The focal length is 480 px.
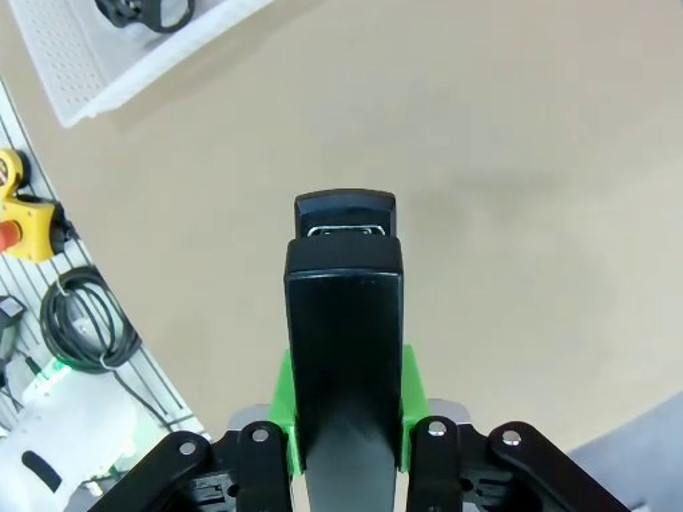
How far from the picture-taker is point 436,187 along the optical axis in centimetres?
37.9

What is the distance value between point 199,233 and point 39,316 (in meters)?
0.365

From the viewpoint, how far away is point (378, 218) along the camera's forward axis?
0.140 m

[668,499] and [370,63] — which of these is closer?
[370,63]

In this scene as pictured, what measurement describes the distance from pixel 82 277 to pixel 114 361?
118 mm

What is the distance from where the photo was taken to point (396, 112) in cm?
36.5

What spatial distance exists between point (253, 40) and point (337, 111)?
0.299 ft

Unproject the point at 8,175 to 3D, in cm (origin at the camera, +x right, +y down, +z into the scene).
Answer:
(-43.6, -10.2, 52.6)

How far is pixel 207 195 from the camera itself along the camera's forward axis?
0.403 m

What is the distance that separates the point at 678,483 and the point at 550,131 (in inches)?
73.59

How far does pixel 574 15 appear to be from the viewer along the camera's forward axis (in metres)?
0.322

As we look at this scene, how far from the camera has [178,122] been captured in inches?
15.25

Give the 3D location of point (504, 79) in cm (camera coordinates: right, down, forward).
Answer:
(12.7, -13.7, 34.6)

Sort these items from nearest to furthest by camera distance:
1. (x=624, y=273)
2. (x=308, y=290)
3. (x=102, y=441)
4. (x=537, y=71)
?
(x=308, y=290) < (x=537, y=71) < (x=624, y=273) < (x=102, y=441)

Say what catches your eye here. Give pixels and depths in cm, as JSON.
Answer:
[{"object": "small black stapler", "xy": [342, 353], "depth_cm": 10.8}]

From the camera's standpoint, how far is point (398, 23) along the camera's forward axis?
1.128 ft

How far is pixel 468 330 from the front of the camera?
0.411 m

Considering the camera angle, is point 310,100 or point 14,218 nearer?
point 310,100
